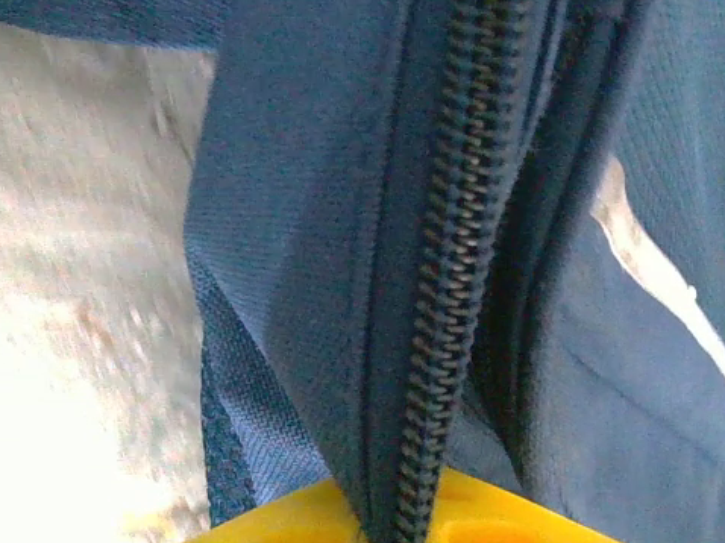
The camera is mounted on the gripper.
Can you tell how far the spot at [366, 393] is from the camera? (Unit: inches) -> Somewhere near 3 inches.
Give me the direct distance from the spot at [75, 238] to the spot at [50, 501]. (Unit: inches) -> approx 3 inches
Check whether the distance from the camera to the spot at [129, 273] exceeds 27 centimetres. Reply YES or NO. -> NO
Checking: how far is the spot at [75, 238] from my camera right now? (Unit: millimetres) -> Close to 145 millimetres.
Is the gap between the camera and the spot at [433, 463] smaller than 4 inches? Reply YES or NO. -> YES
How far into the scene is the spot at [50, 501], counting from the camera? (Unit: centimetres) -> Somewhere near 16 centimetres.
